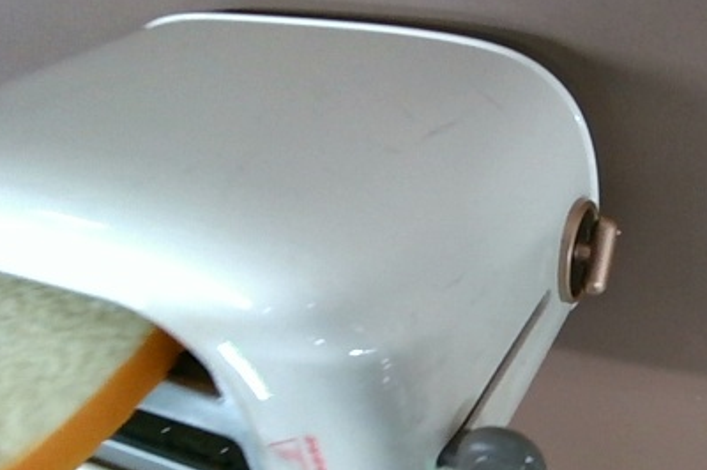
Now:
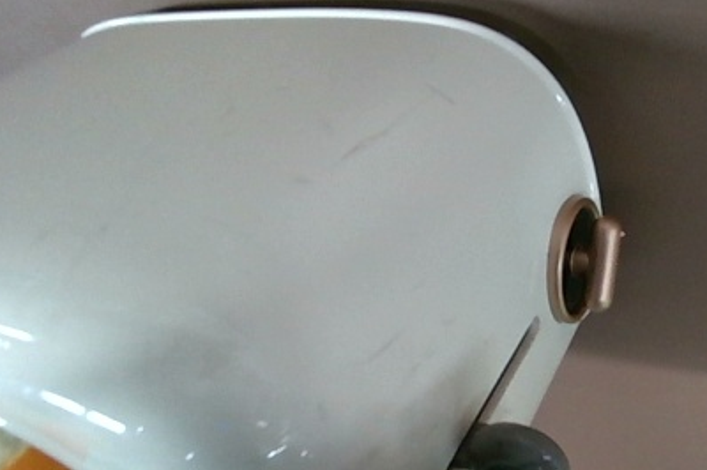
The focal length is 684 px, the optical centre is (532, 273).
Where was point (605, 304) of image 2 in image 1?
[599, 289]
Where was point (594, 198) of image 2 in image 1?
[596, 202]
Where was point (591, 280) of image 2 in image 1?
[590, 268]
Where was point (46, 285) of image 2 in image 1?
[201, 206]
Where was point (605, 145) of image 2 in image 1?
[604, 162]
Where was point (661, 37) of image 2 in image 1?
[661, 78]
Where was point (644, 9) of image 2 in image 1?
[649, 55]
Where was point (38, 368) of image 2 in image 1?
[198, 266]
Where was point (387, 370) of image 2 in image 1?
[456, 299]
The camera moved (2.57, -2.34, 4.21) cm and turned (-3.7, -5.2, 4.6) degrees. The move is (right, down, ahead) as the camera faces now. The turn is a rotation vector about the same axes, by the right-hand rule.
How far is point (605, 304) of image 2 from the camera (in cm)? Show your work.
Same point in image 1: (599, 289)
Lens distortion: small
With the camera's turn undone = (599, 289) rotated by (3.7, 5.2, -4.6) degrees = (662, 237)
Parallax in y = 237 - 304 = -67 px
Pixels from centre = 237 - 273 = -36 px
Depth = (focal length · move down - pixels from centre · move ahead) / parallax = (684 · (-2.34) - (-36) · 4.21) / (-67) = (-1600.56 - (-151.56)) / (-67) = -1449 / (-67) = 21.6 cm
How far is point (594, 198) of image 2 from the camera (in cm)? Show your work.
Same point in image 1: (596, 202)
Lens distortion: small
With the camera's turn undone = (596, 202) rotated by (3.7, 5.2, -4.6) degrees = (652, 148)
Parallax in x = 652 - 594 = 58 px
Pixels from centre = 652 - 532 = 120 px
Depth = (focal length · move right - pixels from centre · move ahead) / parallax = (684 · 2.57 - 120 · 4.21) / 58 = (1757.88 - 505.2) / 58 = 1252.68 / 58 = 21.6 cm
